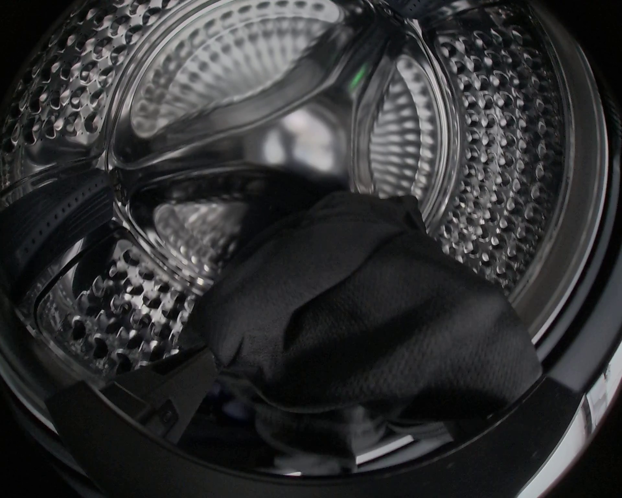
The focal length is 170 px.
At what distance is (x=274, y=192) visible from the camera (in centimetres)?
16.8

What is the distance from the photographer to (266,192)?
0.169 m

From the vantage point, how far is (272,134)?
134 millimetres

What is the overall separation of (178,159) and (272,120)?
0.352 ft

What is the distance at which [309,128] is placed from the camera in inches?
5.31

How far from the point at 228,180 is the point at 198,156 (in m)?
0.041

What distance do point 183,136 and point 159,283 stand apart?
18.7 centimetres

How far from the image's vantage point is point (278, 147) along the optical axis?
142 millimetres

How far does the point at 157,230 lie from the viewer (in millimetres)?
171

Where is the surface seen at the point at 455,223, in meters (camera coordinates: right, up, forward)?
(0.238, 0.041, 0.221)

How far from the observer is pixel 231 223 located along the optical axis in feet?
0.618

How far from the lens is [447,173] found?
21.6 cm

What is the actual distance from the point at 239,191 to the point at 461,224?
0.321m

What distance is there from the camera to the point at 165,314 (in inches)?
6.43

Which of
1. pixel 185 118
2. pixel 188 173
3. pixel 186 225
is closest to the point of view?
pixel 185 118

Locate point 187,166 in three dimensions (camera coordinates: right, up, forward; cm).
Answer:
(-13.0, 8.6, 14.1)

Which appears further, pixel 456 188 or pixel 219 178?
pixel 456 188

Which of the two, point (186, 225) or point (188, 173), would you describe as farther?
point (186, 225)

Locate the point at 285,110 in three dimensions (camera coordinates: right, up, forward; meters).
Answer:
(-0.022, 0.123, 0.122)

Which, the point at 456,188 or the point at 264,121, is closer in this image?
the point at 264,121

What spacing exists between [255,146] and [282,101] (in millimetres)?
48

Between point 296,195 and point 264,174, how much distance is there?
3.8 centimetres

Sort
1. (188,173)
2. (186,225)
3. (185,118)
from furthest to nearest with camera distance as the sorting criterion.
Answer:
1. (186,225)
2. (188,173)
3. (185,118)
